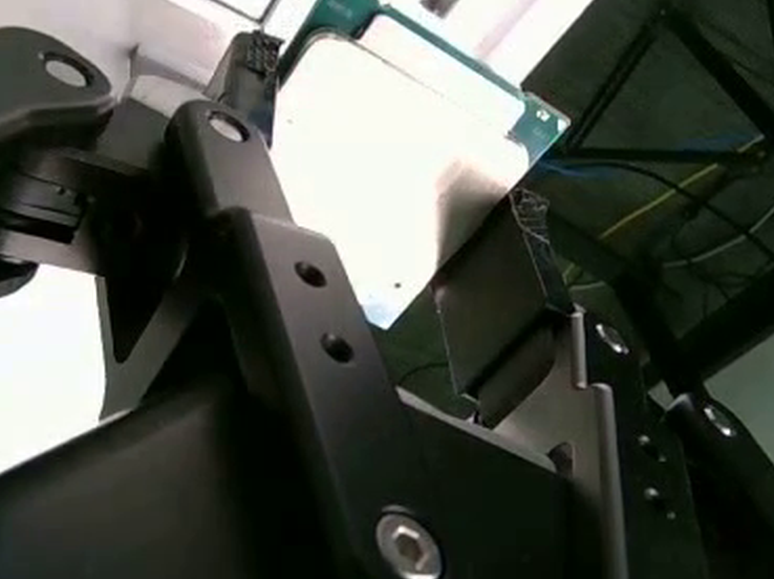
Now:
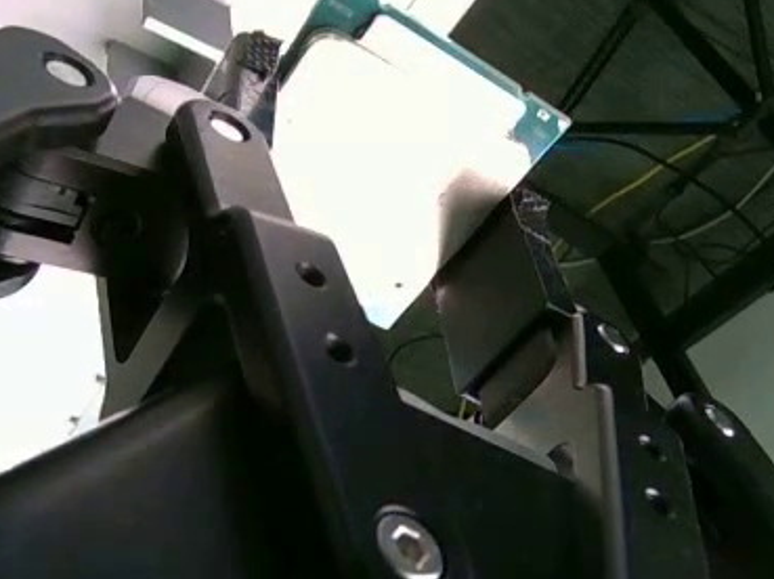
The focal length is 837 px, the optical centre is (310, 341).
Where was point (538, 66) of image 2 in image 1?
[549, 86]
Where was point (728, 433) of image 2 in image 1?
on the gripper
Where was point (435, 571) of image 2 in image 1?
on the gripper
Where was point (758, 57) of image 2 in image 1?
out of view
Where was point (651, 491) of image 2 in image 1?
on the gripper
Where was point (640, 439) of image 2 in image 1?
on the gripper
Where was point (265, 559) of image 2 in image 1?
on the gripper
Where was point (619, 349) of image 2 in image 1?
on the gripper
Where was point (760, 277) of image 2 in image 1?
out of view
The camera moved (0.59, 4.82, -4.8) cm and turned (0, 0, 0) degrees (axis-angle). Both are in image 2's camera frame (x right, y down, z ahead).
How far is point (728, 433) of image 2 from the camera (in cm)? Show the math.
Match in image 1: it moves with the camera, so can't triangulate
Depth by eye ≈ 12.3 cm
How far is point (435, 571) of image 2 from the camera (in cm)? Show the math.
Match in image 1: it moves with the camera, so can't triangulate
Depth by eye ≈ 7.0 cm
